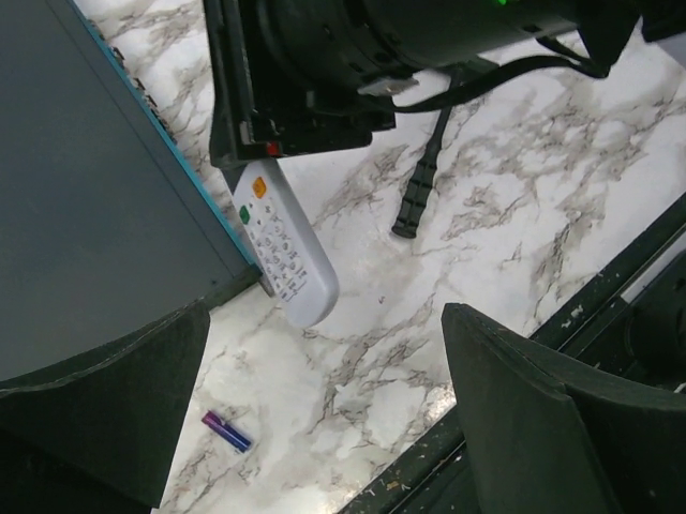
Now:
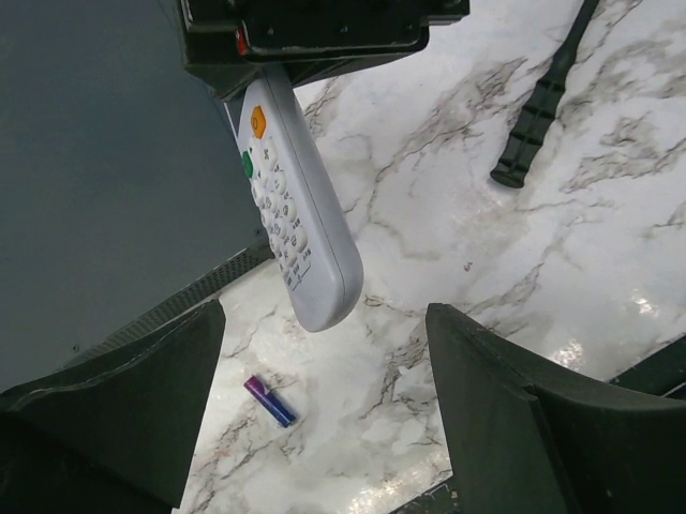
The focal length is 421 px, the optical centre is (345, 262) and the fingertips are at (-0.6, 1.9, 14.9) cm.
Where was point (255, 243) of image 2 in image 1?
[212, 292]
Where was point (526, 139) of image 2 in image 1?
[414, 203]
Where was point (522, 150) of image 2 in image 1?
[412, 211]
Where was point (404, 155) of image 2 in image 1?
[325, 216]
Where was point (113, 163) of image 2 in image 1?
[65, 229]
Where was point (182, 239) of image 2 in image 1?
[142, 294]
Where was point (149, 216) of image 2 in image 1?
[106, 276]
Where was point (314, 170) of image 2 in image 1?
[302, 220]
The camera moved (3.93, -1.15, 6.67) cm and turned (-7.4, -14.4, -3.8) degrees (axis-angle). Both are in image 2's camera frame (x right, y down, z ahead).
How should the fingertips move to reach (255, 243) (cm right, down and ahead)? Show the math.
Same point in image 1: (212, 292)
Lens distortion: small
Without the rotation = (212, 292) rotated by (7.4, 14.4, 3.8) degrees = (322, 232)
Shift in x = 322 - 255 = 67 px
Pixels from centre = 322 - 345 = -23 px
Depth = (focal length * move right - pixels from centre * move ahead) / shift = (421 * 3.93 - (-23) * 6.67) / 67 = (1654.53 - (-153.41)) / 67 = 1807.94 / 67 = 27.0 cm
Right of the camera = (x - centre x) * depth / focal length = (255 - 345) * 27.0 / 421 = -5.8 cm
Down from the camera = (y - centre y) * depth / focal length = (243 - 262) * 27.0 / 421 = -1.2 cm
From the fingertips = (right, down, depth) - fingertips = (-5.8, -1.2, 27.0) - (-0.6, 1.9, 14.9) = (-5.2, -3.1, 12.1) cm
Between the fingers? no
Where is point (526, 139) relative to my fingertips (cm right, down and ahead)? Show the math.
Same point in image 1: (414, 203)
Lens distortion: small, but there's too little parallax to triangulate reliably
Depth: about 27.5 cm
Right of the camera = (x - centre x) * depth / focal length = (526 - 345) * 27.5 / 421 = 11.8 cm
Down from the camera = (y - centre y) * depth / focal length = (139 - 262) * 27.5 / 421 = -8.0 cm
From the fingertips = (right, down, depth) - fingertips = (11.8, -8.0, 27.5) - (-0.6, 1.9, 14.9) = (12.4, -9.9, 12.6) cm
Between the fingers? no
